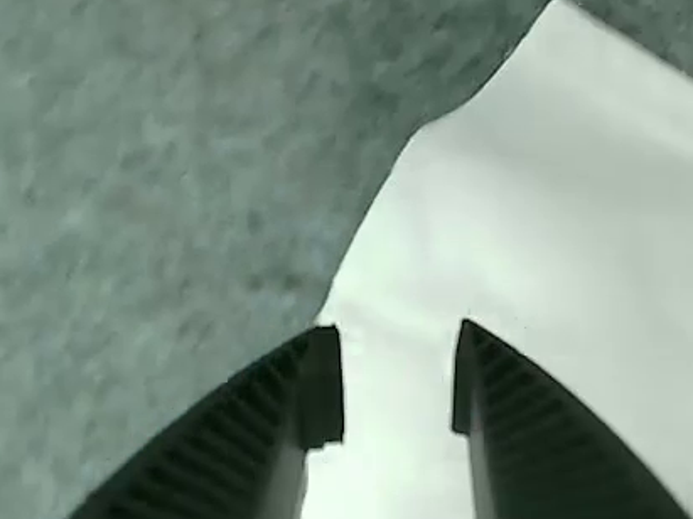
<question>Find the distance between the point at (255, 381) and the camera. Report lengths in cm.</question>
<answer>It's 11.8 cm away.</answer>
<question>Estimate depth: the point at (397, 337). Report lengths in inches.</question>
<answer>Around 8.0 in.</answer>
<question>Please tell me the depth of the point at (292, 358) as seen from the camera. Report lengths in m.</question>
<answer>I'd estimate 0.126 m.</answer>
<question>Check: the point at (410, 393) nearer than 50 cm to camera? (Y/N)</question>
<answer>Y</answer>
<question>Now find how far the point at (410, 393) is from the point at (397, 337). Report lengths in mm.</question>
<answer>Roughly 15 mm.</answer>
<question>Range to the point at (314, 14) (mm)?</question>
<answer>Estimated at 203 mm.</answer>
